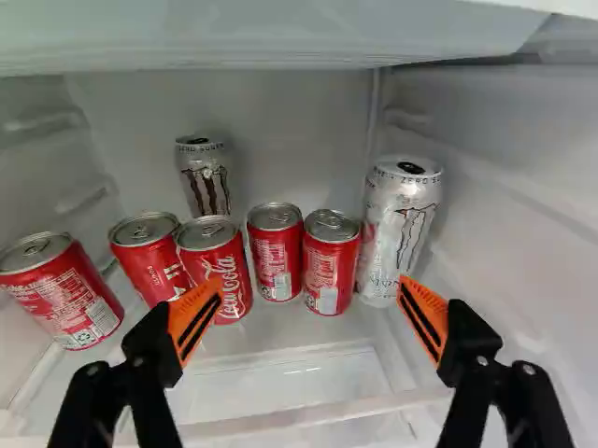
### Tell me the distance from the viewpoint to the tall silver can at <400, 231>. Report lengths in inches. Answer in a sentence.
Along the camera's viewing axis, the tall silver can at <400, 231> is 7.6 in out.

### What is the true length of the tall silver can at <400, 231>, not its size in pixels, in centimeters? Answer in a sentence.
Lengthwise, the tall silver can at <400, 231> comes in at around 14.8 cm.

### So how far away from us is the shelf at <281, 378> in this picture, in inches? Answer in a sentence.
The camera is separated from the shelf at <281, 378> by 14.4 in.

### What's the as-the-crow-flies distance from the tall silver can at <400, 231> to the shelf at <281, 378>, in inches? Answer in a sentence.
Between the tall silver can at <400, 231> and the shelf at <281, 378>, the distance is 12.6 in.

